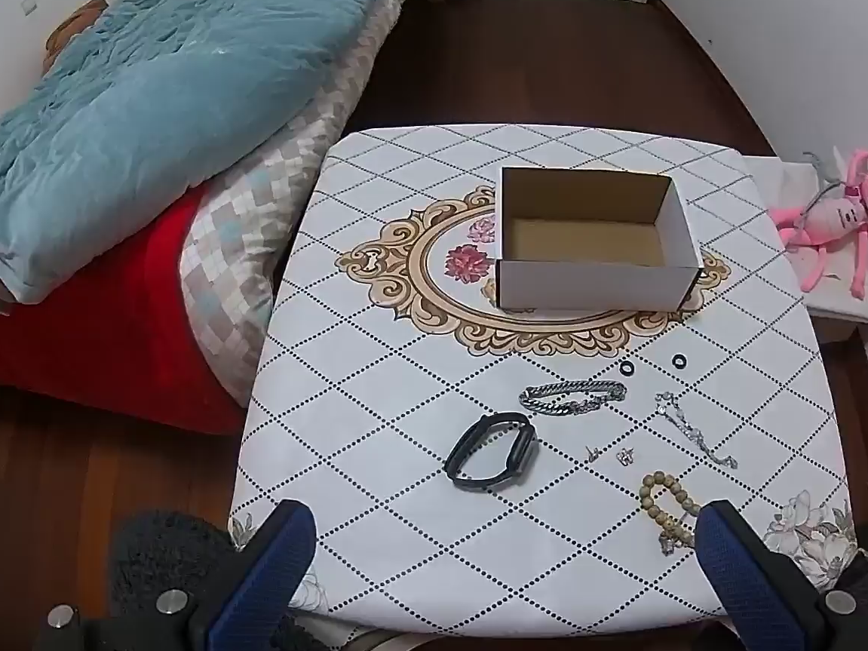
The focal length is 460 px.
Prompt: Which way in the image, up or down, should the robot move the black smartwatch to put it at the cardboard box seen at (580, 238)?
Response: Up

Prompt: Left or right: in which direction does the cardboard box seen at (580, 238) need to move to be horizontally centred, with the camera kept still?
Response: Left

Prompt: Is the black smartwatch narrower than a width of 90 millimeters? Return a boolean.
Response: True

